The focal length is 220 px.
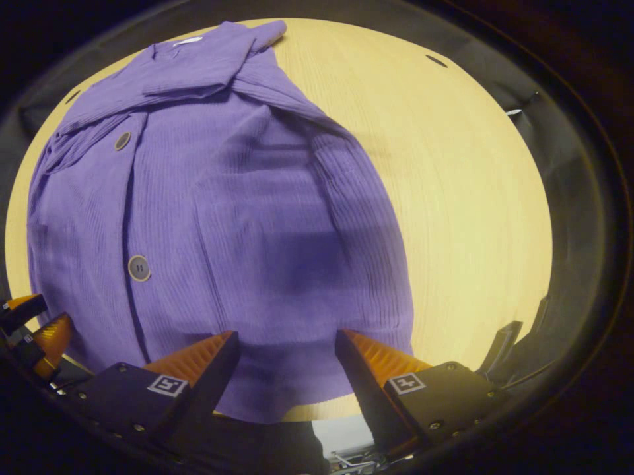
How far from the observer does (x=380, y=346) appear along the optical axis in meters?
0.108

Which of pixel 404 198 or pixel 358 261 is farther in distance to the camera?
pixel 404 198

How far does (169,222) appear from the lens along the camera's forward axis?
0.115 meters

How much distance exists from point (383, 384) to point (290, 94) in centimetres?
20.1

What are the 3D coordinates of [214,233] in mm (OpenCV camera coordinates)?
(-63, -3, 119)

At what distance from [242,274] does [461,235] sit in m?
0.184

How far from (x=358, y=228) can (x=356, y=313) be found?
6.3 cm

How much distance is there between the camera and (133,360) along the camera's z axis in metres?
0.090

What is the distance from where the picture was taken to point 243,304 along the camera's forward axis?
0.120 m

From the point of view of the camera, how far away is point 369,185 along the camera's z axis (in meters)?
0.123

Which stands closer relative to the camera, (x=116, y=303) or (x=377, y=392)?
(x=377, y=392)

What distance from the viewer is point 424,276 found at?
5.84 inches

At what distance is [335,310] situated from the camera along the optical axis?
131mm

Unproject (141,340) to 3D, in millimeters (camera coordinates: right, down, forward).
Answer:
(-131, 92, 101)

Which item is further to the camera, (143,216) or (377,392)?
(143,216)

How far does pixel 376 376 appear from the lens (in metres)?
0.077

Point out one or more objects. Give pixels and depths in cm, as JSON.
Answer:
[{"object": "garment", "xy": [232, 218], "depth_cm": 12.2}, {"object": "table", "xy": [457, 198], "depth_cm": 16.3}]

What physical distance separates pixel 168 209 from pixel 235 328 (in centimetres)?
10.2
